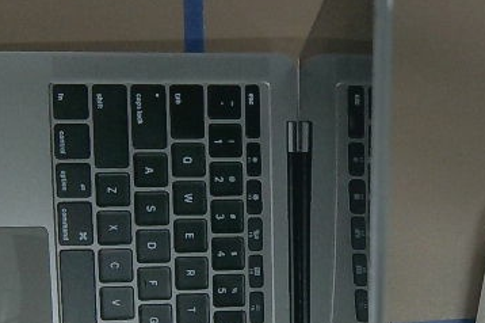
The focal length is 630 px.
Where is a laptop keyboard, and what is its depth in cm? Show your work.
Location: (163, 219)
Endpoints: (63, 314), (263, 308)
Apparent span = sqrt((263 - 63)^2 + (314 - 308)^2) = 200 px
Actual span: about 10.2 cm
Distance from the camera = focal length * actual span / apparent span = 630 * 10.2 / 200 = 32.1 cm
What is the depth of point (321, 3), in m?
0.33
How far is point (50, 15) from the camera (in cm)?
31.4
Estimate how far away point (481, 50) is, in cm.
35.5
